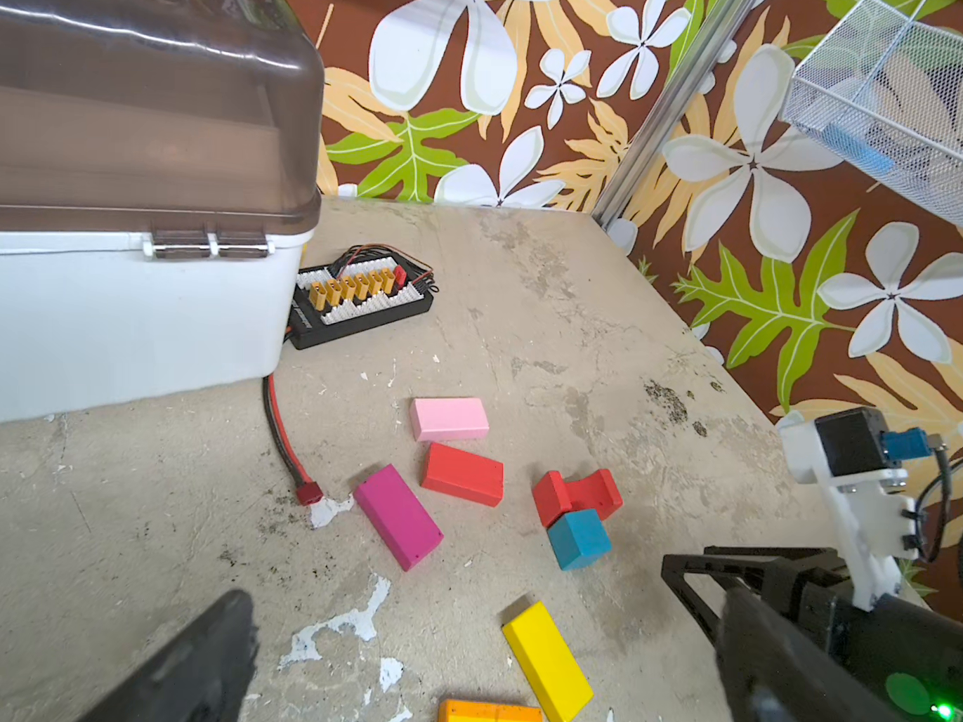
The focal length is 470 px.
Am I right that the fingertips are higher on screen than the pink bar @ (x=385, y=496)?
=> No.
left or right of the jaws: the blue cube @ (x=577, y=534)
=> From the hand's current position, the blue cube @ (x=577, y=534) is to the right.
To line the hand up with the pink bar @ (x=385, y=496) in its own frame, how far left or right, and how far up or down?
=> The alignment correction needed for the pink bar @ (x=385, y=496) in the gripper frame is 65 mm to the left and 133 mm down.
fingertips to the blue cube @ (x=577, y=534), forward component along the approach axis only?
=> Looking down the gripper's axis, the fingertips are behind the blue cube @ (x=577, y=534) by 186 mm.
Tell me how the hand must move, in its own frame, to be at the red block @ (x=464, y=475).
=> The hand-frame displacement from the fingertips to the red block @ (x=464, y=475) is 13 mm to the left, 144 mm down and 212 mm forward.
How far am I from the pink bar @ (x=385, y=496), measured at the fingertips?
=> Right now, the pink bar @ (x=385, y=496) is 233 mm from the gripper tips.
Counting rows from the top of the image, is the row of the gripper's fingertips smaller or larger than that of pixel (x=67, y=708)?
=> The row number is smaller for the gripper's fingertips.
